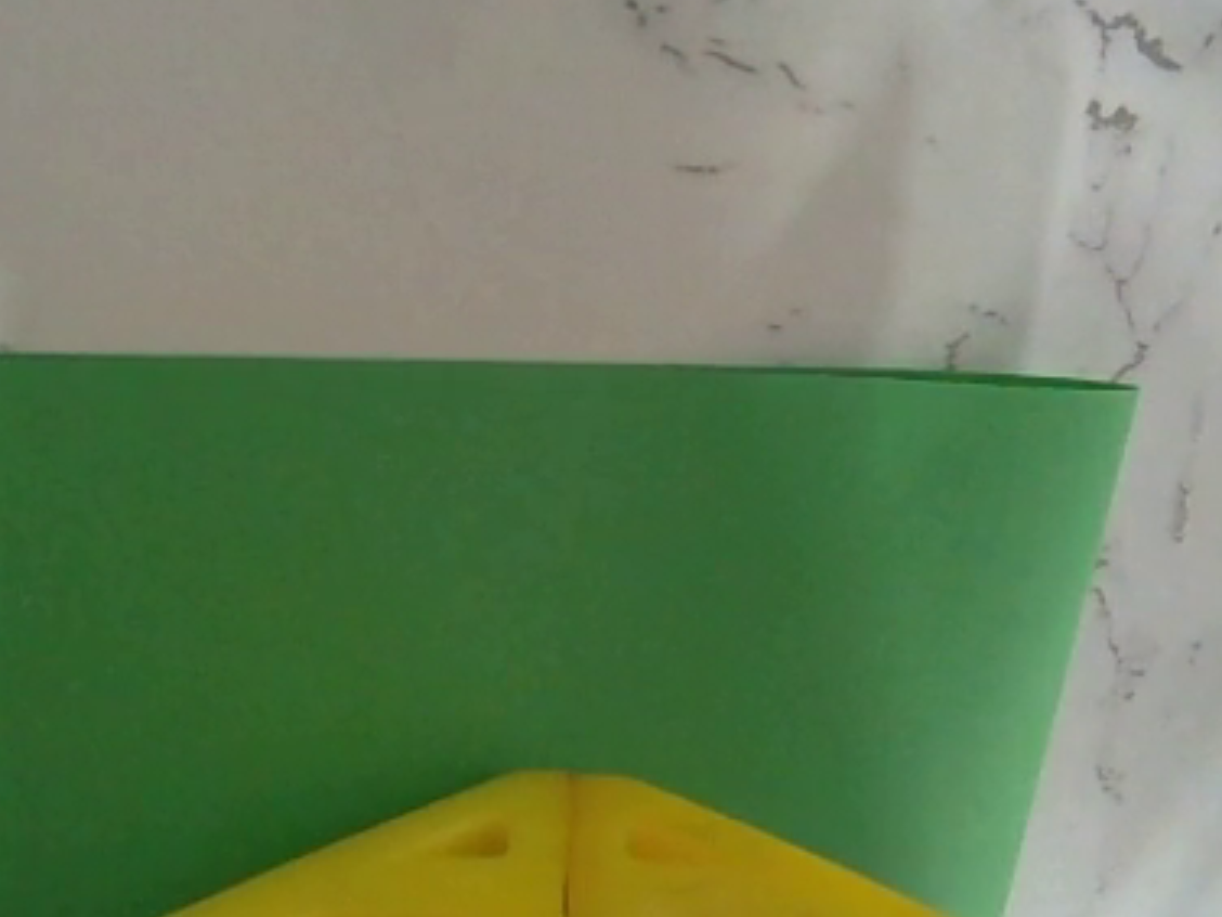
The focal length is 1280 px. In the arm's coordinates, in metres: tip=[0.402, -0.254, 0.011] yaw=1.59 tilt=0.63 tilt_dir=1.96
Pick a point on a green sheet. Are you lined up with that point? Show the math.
Green sheet: at (164, 619)
Where the gripper would land if lowered vertically: (567, 846)
Gap right in the picture ≈ -0.029 m
Gap up in the picture ≈ 0.026 m
Picture right, in the arm's axes = (cos(yaw), sin(yaw)) = (cos(1.59), sin(1.59)) = (-0.019, 1.000)
Picture up, in the arm's axes = (-sin(yaw), cos(yaw)) = (-1.000, -0.019)
Move = gap right × picture right + gap up × picture up = -0.029 × (-0.019, 1.000) + 0.026 × (-1.000, -0.019) = (-0.025, -0.029) m
Target = tip + move = (0.402, -0.254) + (-0.025, -0.029) = (0.377, -0.283) m
Distance to move = √((-0.025)² + (-0.029)²) = 0.038 m
Lined up (within 0.02 m)? 0.038 ≥ 0.02, so no
